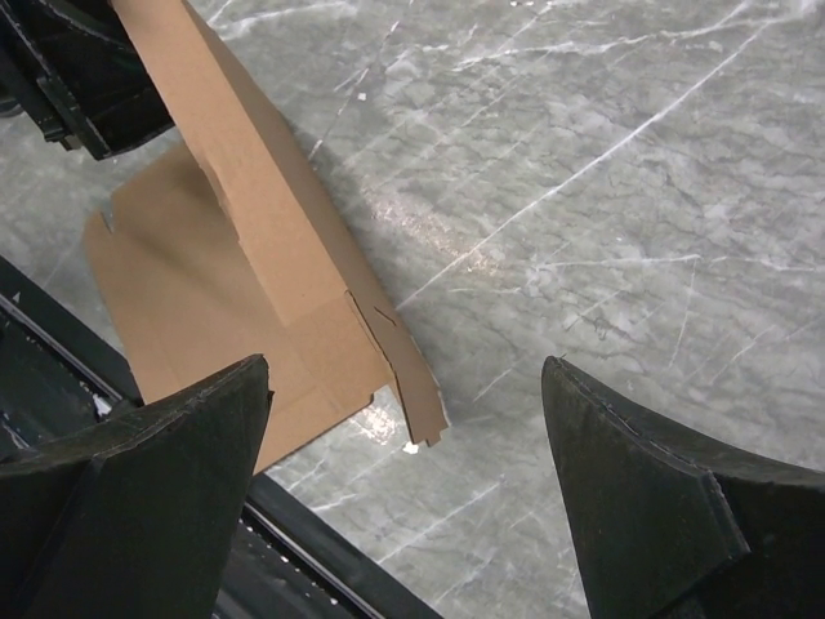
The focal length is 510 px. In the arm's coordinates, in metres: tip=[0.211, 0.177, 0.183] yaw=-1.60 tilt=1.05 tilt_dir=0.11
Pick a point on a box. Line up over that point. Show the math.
Box: at (227, 258)
Spot straight below the gripper: (481, 379)
Error right in the image: about -0.182 m
Error up in the image: about 0.087 m
Image right, in the arm's axes = (cos(yaw), sin(yaw)) = (cos(-1.60), sin(-1.60)) = (-0.029, -1.000)
Image up, in the arm's axes = (-sin(yaw), cos(yaw)) = (1.000, -0.029)
Move = error right * image right + error up * image up = -0.182 * (-0.029, -1.000) + 0.087 * (1.000, -0.029) = (0.092, 0.179) m
New position = tip + move = (0.211, 0.177) + (0.092, 0.179) = (0.303, 0.356) m
Length of the move = sqrt(0.092^2 + 0.179^2) = 0.201 m
Lined up already (within 0.02 m)? 0.201 >= 0.02, so no
